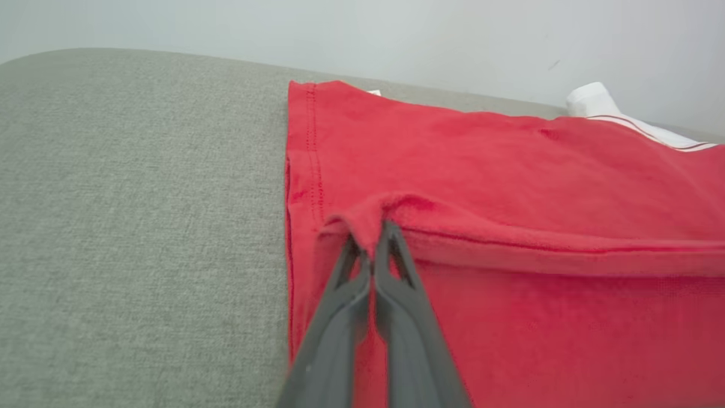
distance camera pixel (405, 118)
approximately 10.8 inches
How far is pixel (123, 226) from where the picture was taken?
approximately 6.6 inches
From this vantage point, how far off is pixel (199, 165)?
approximately 8.0 inches
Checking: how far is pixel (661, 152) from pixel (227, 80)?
approximately 13.9 inches
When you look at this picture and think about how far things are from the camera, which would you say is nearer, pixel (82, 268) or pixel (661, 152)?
pixel (82, 268)
